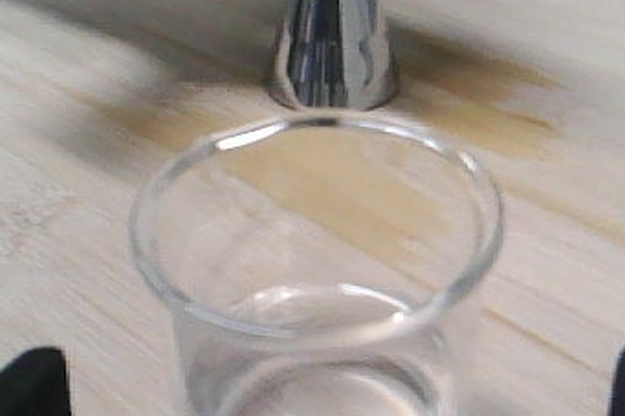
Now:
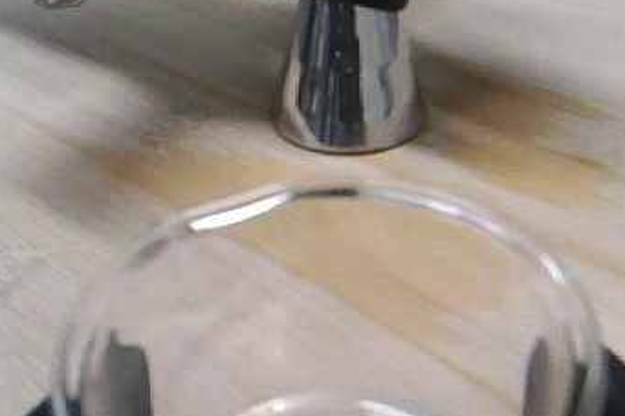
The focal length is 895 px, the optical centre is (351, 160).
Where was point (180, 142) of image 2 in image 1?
[186, 103]
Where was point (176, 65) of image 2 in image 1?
[180, 38]
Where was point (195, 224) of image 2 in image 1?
[219, 144]
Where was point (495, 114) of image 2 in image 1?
[459, 82]
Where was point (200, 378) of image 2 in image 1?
[217, 272]
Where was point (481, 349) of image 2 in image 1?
[438, 264]
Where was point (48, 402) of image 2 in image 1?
on the gripper
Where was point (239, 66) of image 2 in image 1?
[235, 40]
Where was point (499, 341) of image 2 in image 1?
[453, 259]
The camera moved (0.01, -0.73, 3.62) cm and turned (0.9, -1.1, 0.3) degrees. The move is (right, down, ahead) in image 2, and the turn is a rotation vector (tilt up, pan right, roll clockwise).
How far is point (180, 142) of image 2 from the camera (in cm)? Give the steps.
In image 1: (186, 103)
Lens distortion: small
With the camera's turn undone = (186, 103) rotated by (-0.9, 1.1, -0.3) degrees = (204, 118)
Shift in x = 204 − 180 = 24 px
Pixels from centre = 204 − 351 = -147 px
Depth = (focal length × move right − pixels from centre × move ahead) ÷ shift = (895 × 0.01 − (-147) × 3.62) ÷ 24 = (8.95 − (-532.14)) ÷ 24 = 541.09 ÷ 24 = 22.5 cm
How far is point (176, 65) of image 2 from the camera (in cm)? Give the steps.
In image 1: (180, 38)
Lens distortion: small
With the camera's turn undone = (180, 38) rotated by (-0.9, 1.1, -0.3) degrees = (197, 54)
Shift in x = 197 − 176 = 21 px
Pixels from centre = 197 − 351 = -154 px
Depth = (focal length × move right − pixels from centre × move ahead) ÷ shift = (895 × 0.01 − (-154) × 3.62) ÷ 21 = (8.95 − (-557.48)) ÷ 21 = 566.43 ÷ 21 = 27.0 cm
